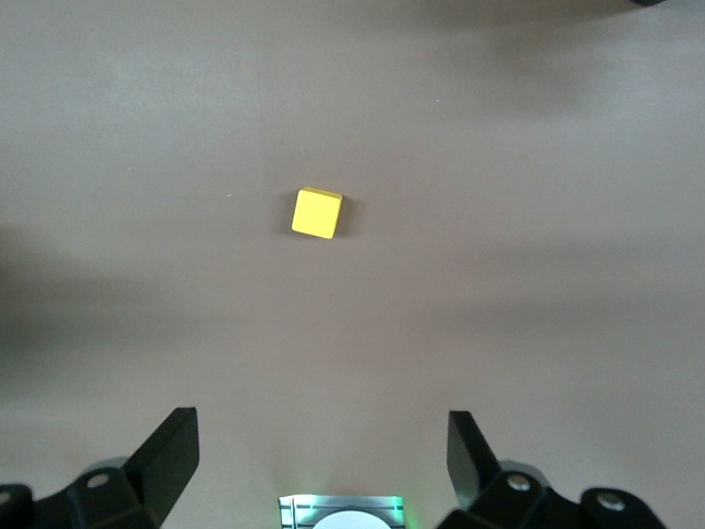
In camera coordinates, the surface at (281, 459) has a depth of 66.0 cm.
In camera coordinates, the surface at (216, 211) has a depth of 55.7 cm.
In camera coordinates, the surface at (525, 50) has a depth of 49.4 cm.
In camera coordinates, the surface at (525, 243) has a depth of 55.6 cm.
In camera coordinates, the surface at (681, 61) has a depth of 49.2 cm.
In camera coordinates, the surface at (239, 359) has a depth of 61.5 cm.
